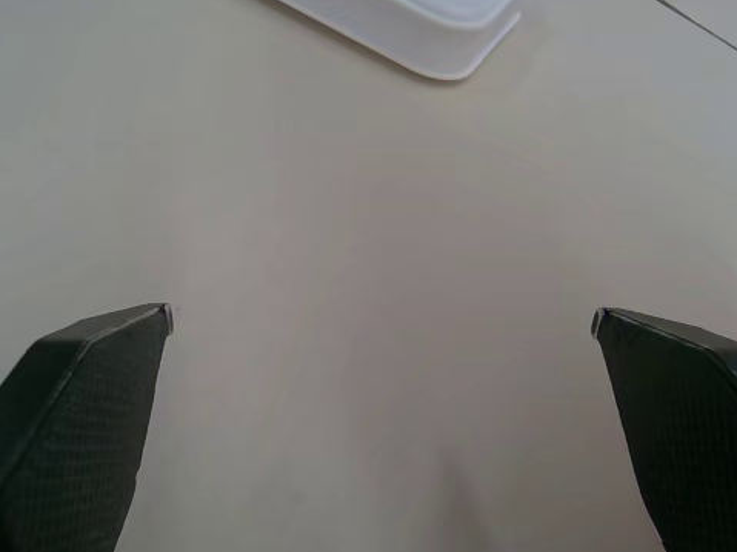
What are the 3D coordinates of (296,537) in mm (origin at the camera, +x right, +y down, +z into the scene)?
(-14, 51, 116)

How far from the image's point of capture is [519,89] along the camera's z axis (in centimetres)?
22.2

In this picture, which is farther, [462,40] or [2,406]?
[462,40]

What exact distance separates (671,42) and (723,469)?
10.18 inches

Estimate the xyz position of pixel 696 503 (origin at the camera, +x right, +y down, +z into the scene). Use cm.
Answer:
(3.9, 2.7, 7.2)

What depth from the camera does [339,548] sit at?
4.61 inches

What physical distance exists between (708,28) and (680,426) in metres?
0.280

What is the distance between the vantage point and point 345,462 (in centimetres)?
12.7

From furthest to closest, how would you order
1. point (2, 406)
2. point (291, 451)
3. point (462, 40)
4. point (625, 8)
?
point (625, 8)
point (462, 40)
point (291, 451)
point (2, 406)

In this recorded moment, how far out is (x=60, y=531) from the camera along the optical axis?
61 mm

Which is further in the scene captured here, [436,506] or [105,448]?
[436,506]

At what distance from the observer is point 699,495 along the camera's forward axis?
0.234ft

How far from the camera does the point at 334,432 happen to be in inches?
5.11

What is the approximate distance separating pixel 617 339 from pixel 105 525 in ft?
0.254

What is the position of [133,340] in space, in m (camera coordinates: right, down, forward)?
(-0.033, 0.009, 0.084)

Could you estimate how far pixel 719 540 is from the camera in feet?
0.221

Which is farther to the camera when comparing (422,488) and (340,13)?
(340,13)

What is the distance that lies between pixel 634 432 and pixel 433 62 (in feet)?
0.496

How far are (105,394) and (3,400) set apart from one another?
1.4 cm

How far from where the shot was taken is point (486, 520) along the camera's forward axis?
12.7cm

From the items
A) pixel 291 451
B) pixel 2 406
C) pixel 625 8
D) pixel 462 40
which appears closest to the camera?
pixel 2 406

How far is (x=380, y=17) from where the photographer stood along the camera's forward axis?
19.9 cm

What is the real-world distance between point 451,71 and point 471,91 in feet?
0.036
